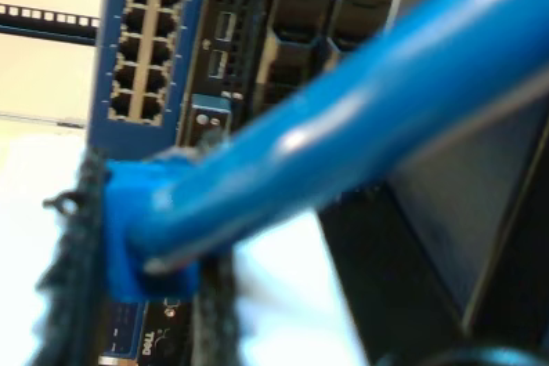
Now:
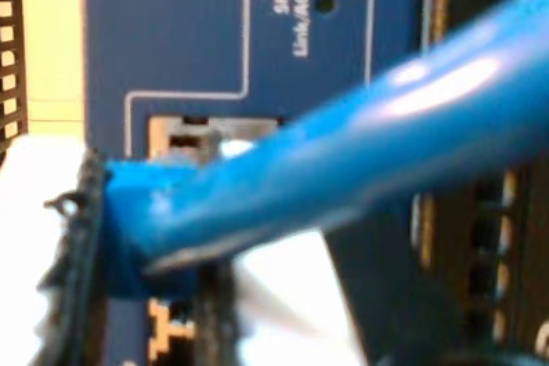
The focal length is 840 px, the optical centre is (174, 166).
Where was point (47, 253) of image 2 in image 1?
moved
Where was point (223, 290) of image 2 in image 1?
on the gripper
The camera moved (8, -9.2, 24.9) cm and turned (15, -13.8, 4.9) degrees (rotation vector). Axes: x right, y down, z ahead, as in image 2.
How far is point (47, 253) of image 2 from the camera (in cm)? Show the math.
Match in image 1: it moved, so can't triangulate
Depth by eye ~ 8.3 cm
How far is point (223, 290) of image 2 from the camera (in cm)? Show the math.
Match in image 1: it moves with the camera, so can't triangulate
Depth by eye ~ 7.9 cm
